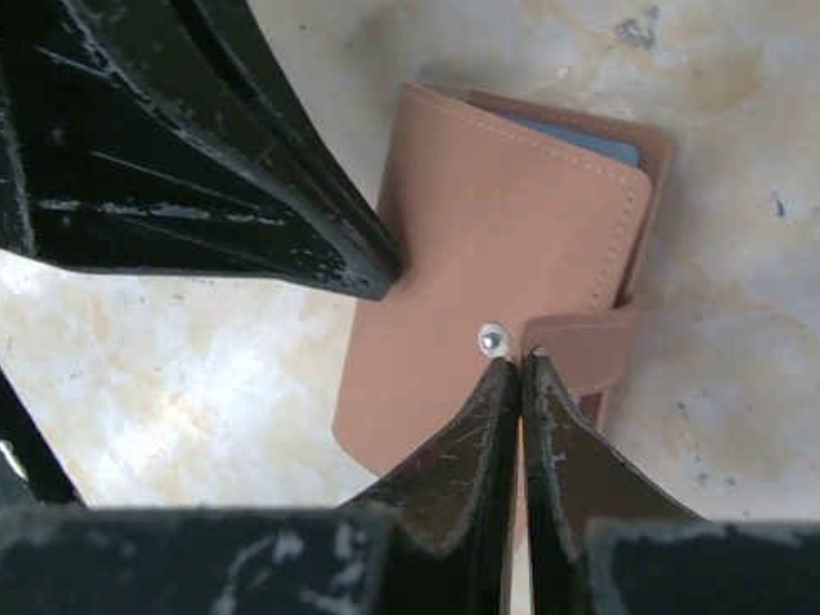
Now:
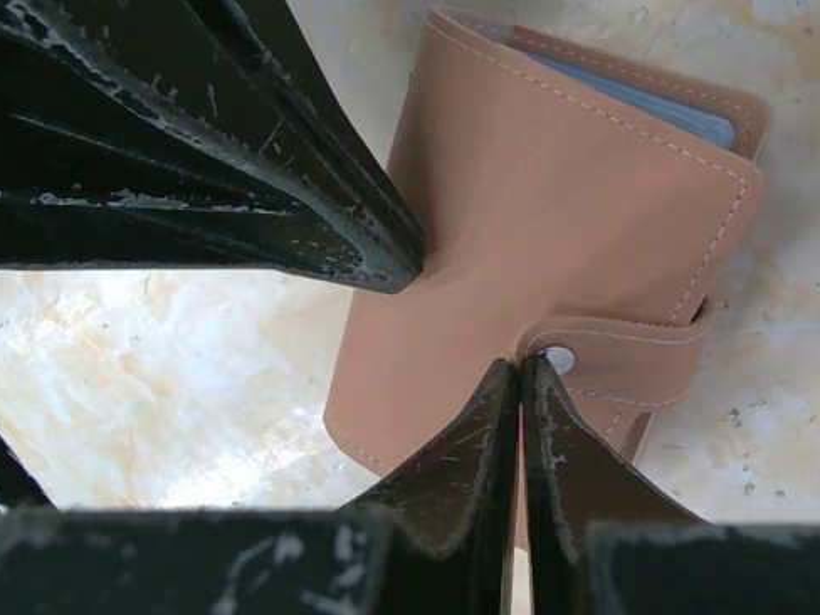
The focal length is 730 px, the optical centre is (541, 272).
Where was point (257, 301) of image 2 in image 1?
[280, 338]
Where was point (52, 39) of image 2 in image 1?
[111, 67]
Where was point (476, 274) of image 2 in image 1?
[442, 282]
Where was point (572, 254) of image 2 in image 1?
[514, 257]
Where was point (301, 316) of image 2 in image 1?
[315, 348]
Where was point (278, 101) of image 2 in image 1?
[270, 132]
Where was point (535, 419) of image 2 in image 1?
on the gripper
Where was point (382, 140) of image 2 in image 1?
[371, 187]
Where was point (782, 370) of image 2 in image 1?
[716, 363]
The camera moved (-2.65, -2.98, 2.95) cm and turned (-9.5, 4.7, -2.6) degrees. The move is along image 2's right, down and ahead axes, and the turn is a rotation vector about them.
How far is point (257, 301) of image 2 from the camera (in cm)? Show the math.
Match in image 1: (280, 338)
Lens distortion: small
With the camera's turn undone = (280, 338) rotated by (9.5, -4.7, 2.6) degrees = (210, 203)
Disparity in y = 203 − 301 = -98 px
Pixels from centre = 203 − 272 = -69 px
Depth = (focal length × move down − pixels from centre × move ahead) ÷ disparity = (730 × (-2.98) − (-69) × 2.95) ÷ (-98) = (-2175.4 − (-203.55)) ÷ (-98) = -1971.85 ÷ (-98) = 20.1 cm
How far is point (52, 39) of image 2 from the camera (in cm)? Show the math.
Match in image 1: (111, 67)
Lens distortion: small
With the camera's turn undone = (111, 67) rotated by (9.5, -4.7, 2.6) degrees = (6, -111)
Disparity in y = -111 − 39 = -150 px
Pixels from centre = -111 − 272 = -383 px
Depth = (focal length × move down − pixels from centre × move ahead) ÷ disparity = (730 × (-2.98) − (-383) × 2.95) ÷ (-150) = (-2175.4 − (-1129.85)) ÷ (-150) = -1045.55 ÷ (-150) = 7.0 cm
